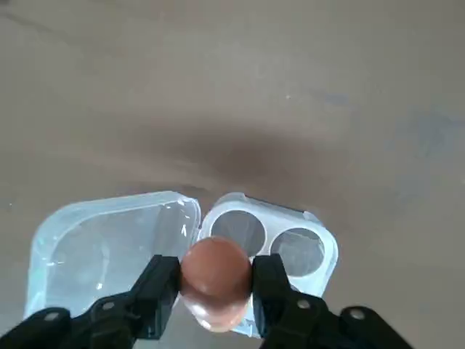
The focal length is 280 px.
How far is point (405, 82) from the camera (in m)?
0.208
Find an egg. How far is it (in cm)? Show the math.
Position in the image: (215, 265)
Edges: (215, 237), (215, 331)
Size in pixels = 331 - 237 = 94 px
Real size ~ 4.5 cm
Distance = focal length * real size / size in pixels = 280 * 4.5 / 94 = 13.4 cm
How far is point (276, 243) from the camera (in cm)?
23.7
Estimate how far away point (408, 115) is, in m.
0.213
